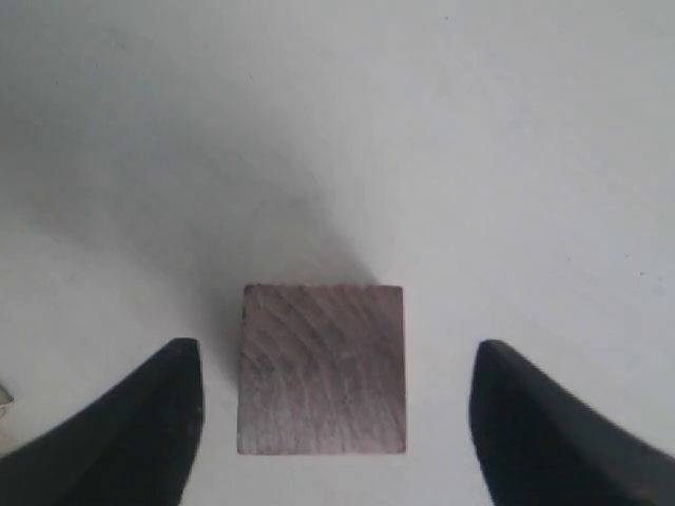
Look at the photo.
Question: What's the z-distance of the smallest cube at (x=322, y=369) from the camera?
[A] 7.6 cm
[B] 11.8 cm
[C] 3.1 cm
[D] 4.9 cm
Answer: B

Question: Estimate the camera's range to the spot at pixel (x=441, y=58).
[A] 16.9 cm
[B] 25.6 cm
Answer: A

Question: What's the depth of the spot at pixel (x=240, y=218) in this frame?
[A] 16.1 cm
[B] 7.9 cm
Answer: A

